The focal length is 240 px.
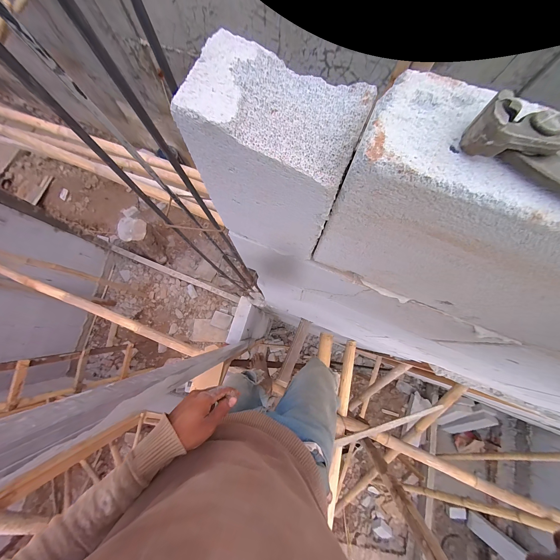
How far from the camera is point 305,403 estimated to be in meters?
0.610

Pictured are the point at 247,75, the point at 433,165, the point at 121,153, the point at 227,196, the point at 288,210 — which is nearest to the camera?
the point at 433,165

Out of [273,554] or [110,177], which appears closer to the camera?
[273,554]

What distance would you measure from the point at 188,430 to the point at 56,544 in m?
0.168

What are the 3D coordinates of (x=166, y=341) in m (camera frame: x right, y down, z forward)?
(-0.608, 0.328, 1.285)

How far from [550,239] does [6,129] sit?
189.7 centimetres

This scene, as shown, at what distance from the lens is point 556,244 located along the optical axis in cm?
13.4

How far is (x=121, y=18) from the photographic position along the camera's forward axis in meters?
1.723

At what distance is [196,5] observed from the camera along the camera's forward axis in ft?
5.004

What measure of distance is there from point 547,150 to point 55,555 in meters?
0.559

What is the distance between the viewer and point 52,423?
0.207 meters

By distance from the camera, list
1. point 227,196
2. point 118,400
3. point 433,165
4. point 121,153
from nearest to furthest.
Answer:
point 433,165 → point 227,196 → point 118,400 → point 121,153

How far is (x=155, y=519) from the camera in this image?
0.779 feet

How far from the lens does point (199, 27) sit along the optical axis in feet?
5.330

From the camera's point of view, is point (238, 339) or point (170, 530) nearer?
point (170, 530)

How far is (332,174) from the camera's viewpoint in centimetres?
16.5

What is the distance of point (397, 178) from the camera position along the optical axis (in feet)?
0.447

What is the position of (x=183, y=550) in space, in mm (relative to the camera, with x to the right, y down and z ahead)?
(-85, 239, 211)

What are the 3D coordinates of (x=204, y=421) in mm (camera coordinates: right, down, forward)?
(-121, 227, 384)

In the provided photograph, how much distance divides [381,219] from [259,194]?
10.5cm

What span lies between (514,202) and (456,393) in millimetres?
1484

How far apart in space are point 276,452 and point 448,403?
50.93 inches

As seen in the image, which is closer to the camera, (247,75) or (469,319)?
(247,75)
